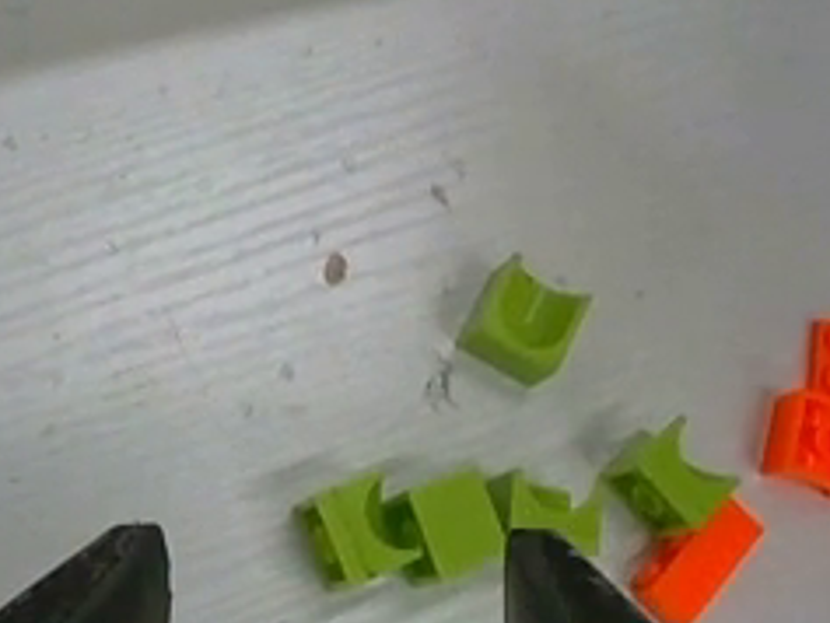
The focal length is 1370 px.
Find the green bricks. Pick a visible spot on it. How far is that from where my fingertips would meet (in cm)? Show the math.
Where the fingertips would meet: pixel (354, 557), depth: about 14.9 cm
Green bricks: pixel (418, 523), depth: about 21.8 cm
Ahead = object depth - fingertip depth = 21.8 - 14.9 = 6.9 cm
Right of the fingertips: about 0.7 cm
Down from the fingertips: about 0.2 cm
Straight-line distance = sqrt(ahead^2 + right^2 + down^2) = sqrt(6.9^2 + 0.7^2 + 0.2^2) = 6.9 cm
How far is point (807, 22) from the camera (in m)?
0.28
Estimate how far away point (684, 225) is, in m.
0.26
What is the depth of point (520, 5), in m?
0.26
